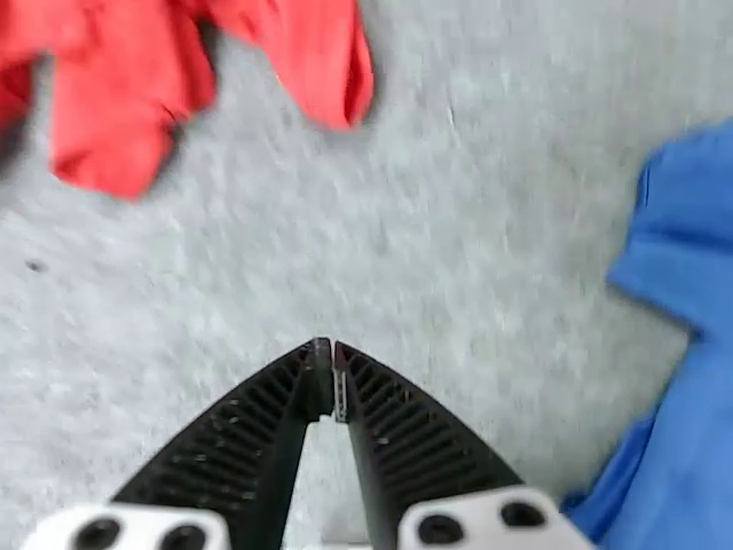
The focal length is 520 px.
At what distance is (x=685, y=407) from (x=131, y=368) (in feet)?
0.947

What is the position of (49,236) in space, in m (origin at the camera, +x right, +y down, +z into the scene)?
(-0.155, -0.016, 0.267)

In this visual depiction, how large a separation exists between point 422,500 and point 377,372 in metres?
0.040

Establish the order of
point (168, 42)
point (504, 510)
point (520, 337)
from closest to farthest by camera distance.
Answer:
point (504, 510), point (168, 42), point (520, 337)

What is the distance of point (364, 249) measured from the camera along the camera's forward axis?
264mm

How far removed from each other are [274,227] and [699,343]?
0.225 meters

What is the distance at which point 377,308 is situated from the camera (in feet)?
0.880

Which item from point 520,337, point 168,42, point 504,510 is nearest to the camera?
point 504,510

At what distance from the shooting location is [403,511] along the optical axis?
7.9 cm

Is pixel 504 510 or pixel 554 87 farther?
pixel 554 87

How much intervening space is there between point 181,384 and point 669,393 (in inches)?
10.00

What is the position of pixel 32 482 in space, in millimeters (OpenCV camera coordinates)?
(-177, 118, 288)

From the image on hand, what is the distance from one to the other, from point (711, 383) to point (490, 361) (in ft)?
0.374

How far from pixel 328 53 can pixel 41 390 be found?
0.746 feet

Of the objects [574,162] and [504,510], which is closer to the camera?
[504,510]

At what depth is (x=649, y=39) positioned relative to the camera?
251 millimetres

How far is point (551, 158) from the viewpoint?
0.845 ft

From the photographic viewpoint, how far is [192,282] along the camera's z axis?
269 mm

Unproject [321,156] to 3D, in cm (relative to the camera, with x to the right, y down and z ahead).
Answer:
(-1.6, -5.6, 25.9)

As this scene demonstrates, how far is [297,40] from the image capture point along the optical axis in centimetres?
22.6

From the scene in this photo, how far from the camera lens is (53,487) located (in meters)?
0.287

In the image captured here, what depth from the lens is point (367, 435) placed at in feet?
0.319
